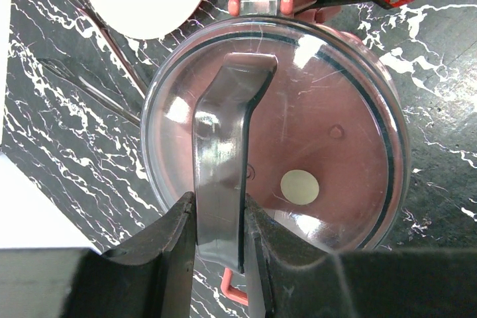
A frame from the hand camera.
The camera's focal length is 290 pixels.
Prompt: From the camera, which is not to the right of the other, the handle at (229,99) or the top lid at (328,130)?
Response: the handle

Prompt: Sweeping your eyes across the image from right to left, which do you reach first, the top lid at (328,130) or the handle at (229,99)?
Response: the top lid

